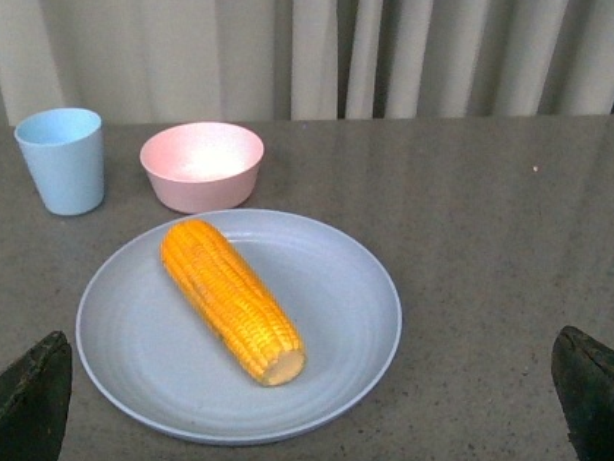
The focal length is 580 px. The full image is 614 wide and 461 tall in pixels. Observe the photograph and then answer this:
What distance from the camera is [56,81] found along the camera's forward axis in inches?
26.35

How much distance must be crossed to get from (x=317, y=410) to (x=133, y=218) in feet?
0.896

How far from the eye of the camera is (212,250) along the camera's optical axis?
0.418 metres

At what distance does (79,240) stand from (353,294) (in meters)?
0.248

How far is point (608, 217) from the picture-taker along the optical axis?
22.41 inches

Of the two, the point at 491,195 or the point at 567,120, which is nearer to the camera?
the point at 491,195

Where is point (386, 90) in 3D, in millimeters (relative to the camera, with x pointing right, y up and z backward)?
(98, 176, -732)

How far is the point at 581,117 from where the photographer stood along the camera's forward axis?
75.5 centimetres

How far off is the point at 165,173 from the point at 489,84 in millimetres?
437

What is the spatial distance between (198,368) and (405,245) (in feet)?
0.725

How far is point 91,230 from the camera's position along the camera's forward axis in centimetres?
51.9

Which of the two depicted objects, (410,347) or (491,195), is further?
(491,195)

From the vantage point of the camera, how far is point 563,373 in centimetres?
10.1

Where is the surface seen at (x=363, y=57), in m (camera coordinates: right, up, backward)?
(0.065, 0.203, -0.684)

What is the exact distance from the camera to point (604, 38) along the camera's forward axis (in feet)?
2.280

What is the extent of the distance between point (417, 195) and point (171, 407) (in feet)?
1.089

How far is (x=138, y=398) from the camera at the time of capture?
357 mm

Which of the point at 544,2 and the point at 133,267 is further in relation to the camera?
the point at 544,2

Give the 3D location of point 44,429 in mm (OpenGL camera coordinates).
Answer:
(-40, -30, -86)

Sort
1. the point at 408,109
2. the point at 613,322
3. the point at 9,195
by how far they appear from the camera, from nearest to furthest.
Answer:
1. the point at 613,322
2. the point at 9,195
3. the point at 408,109

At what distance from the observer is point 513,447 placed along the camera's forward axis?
35.8cm

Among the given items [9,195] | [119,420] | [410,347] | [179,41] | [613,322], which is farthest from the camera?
[179,41]

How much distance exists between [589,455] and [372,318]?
1.069ft
